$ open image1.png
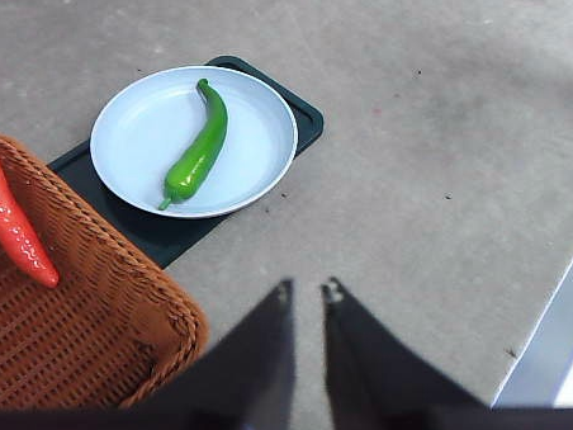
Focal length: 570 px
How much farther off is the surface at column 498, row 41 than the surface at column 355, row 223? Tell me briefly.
It's 162 millimetres deeper.
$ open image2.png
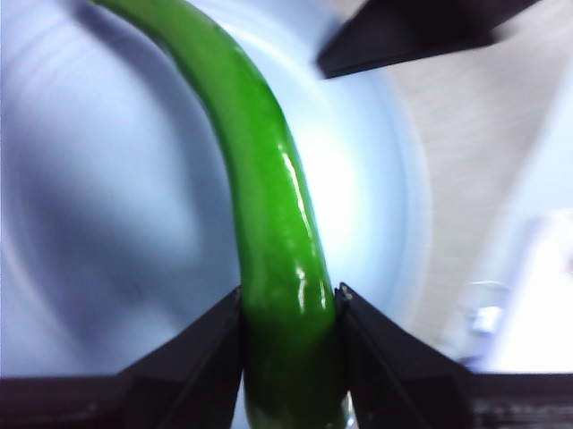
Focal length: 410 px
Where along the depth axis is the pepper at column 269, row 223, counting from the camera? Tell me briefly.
About 117 millimetres from the camera.
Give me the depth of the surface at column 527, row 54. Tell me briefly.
About 436 millimetres.
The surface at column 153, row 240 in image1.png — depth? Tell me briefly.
It's roughly 521 millimetres from the lens.
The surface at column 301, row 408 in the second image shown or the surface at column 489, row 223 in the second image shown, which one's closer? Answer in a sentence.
That would be the surface at column 301, row 408 in the second image shown.
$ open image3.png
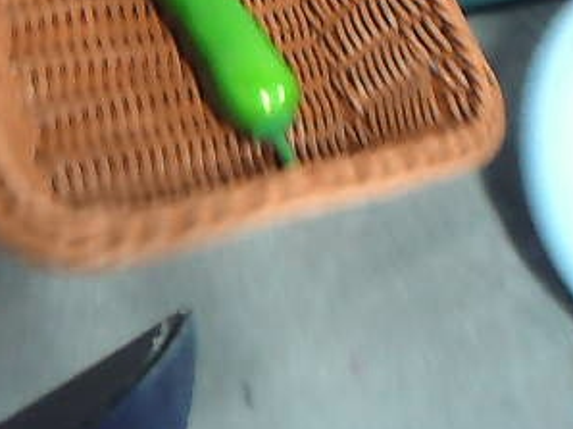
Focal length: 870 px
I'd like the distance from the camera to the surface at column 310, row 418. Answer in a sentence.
The camera is 317 millimetres from the surface at column 310, row 418.
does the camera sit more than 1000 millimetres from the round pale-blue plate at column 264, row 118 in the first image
no
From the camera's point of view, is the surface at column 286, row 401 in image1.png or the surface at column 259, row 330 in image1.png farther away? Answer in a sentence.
That would be the surface at column 286, row 401 in image1.png.
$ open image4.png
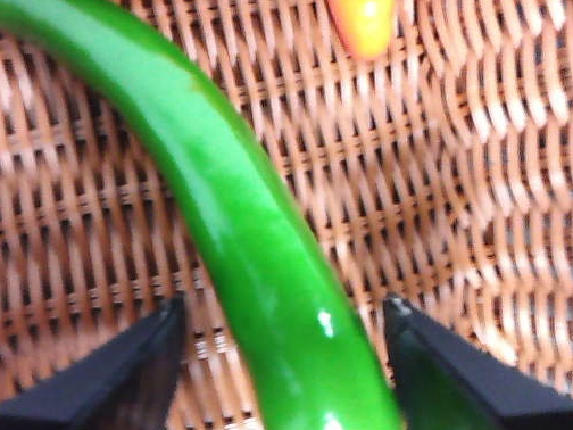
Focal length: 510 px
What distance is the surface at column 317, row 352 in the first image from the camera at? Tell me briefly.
About 470 millimetres.
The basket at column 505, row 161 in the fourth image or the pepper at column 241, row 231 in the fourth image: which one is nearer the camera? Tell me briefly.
The pepper is nearer.
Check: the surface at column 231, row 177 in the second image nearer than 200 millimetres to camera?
yes
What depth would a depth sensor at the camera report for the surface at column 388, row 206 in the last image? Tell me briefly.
Roughly 148 millimetres from the viewpoint.
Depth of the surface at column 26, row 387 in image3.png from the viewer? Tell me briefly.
It's roughly 298 millimetres from the lens.
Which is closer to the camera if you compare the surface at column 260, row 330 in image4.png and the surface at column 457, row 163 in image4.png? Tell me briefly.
The surface at column 260, row 330 in image4.png.
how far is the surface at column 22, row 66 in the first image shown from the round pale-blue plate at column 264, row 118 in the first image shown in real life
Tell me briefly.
~279 millimetres
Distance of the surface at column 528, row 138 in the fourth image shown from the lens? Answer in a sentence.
The camera is 128 millimetres from the surface at column 528, row 138 in the fourth image shown.
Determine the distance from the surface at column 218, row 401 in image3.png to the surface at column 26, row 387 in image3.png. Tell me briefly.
approx 62 millimetres
